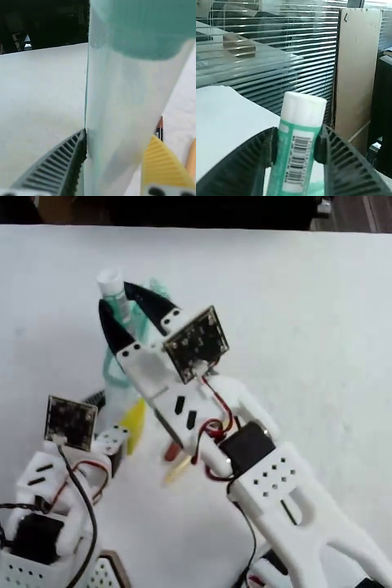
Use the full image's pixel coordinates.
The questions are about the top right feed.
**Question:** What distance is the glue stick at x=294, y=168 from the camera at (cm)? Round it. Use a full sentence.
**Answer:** By my estimate, the glue stick at x=294, y=168 is 13 centimeters from the camera.

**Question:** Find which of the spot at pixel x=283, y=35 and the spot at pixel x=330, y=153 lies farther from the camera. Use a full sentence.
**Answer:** Depth comparison of the spot at pixel x=283, y=35 and the spot at pixel x=330, y=153: the farther is the spot at pixel x=283, y=35.

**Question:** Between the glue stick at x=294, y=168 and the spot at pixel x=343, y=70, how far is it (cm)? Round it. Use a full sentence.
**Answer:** Measured point to point, the spot at pixel x=343, y=70 and the glue stick at x=294, y=168 are 103 centimeters apart.

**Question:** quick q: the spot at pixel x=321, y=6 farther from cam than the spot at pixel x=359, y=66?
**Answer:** No.

